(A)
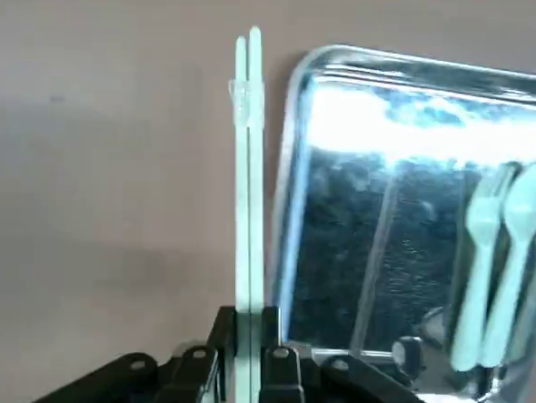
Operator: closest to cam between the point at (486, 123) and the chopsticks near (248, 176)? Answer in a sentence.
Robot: It looks like the chopsticks near (248, 176) is nearer.
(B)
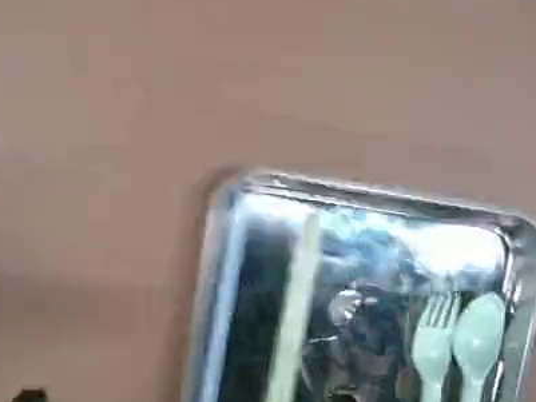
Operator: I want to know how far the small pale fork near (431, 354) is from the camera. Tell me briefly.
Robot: About 33.5 centimetres from the camera.
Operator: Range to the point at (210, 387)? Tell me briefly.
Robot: Close to 31.0 centimetres.
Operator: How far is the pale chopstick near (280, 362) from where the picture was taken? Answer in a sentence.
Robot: Its depth is about 31.6 centimetres.
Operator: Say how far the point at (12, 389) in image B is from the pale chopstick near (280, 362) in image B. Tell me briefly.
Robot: Roughly 16.5 centimetres in a straight line.
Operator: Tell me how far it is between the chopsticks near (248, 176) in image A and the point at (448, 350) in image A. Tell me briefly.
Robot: Best guess: 22.0 centimetres.
